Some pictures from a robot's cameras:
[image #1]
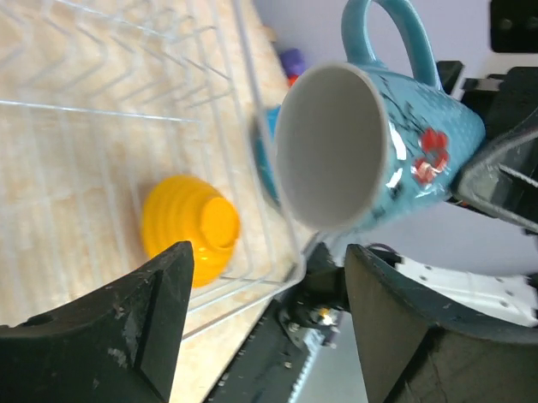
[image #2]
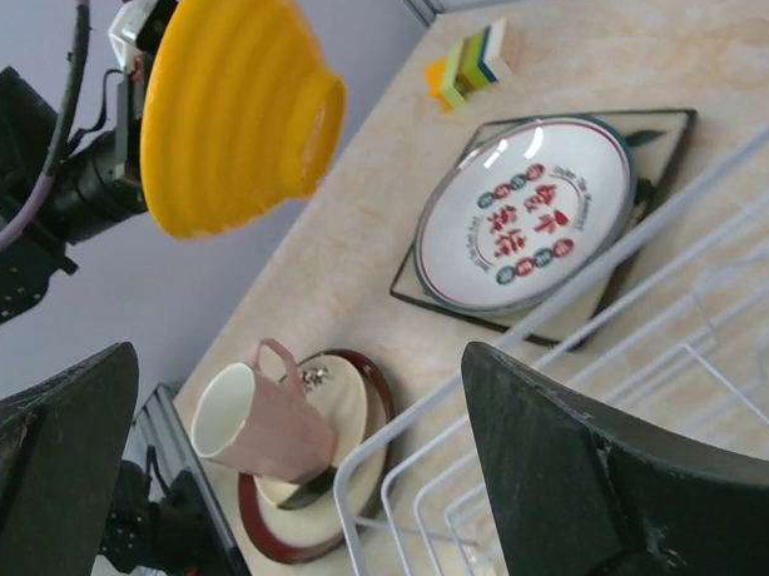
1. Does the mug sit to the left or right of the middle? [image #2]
left
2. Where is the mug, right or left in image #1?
right
